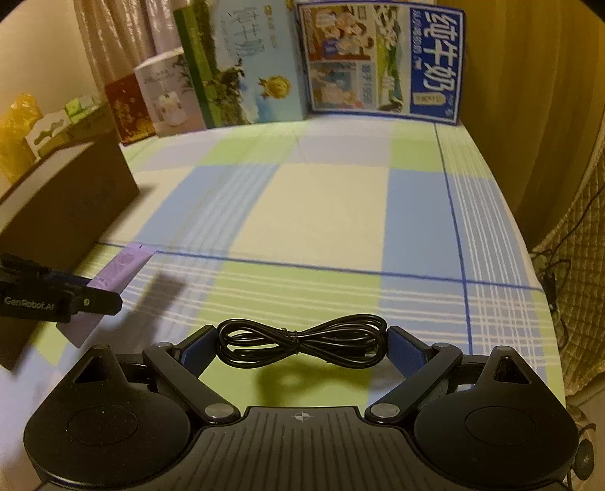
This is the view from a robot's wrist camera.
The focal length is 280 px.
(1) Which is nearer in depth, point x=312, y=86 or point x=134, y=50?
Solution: point x=312, y=86
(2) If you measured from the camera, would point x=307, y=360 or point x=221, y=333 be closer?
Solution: point x=221, y=333
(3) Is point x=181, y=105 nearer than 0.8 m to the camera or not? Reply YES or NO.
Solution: YES
